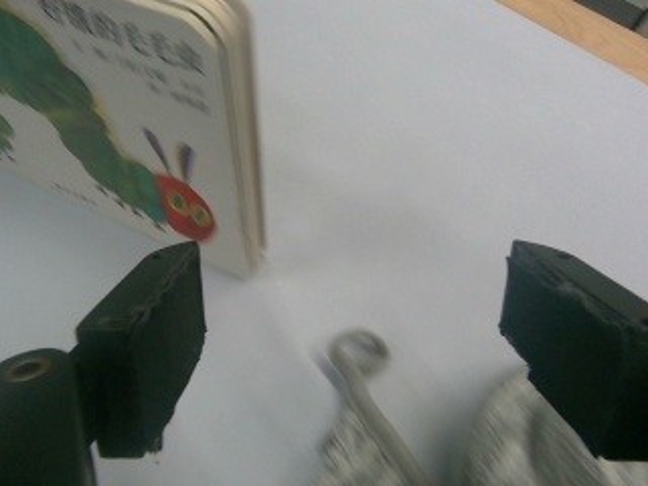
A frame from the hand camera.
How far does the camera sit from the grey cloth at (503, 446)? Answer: Estimated at 0.138 meters.
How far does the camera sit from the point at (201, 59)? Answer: Estimated at 0.117 meters.
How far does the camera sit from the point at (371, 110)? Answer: Estimated at 0.268 meters.
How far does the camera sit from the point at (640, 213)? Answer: Estimated at 0.240 meters.
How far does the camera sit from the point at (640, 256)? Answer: Estimated at 0.226 meters.
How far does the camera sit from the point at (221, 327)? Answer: Estimated at 0.192 meters.
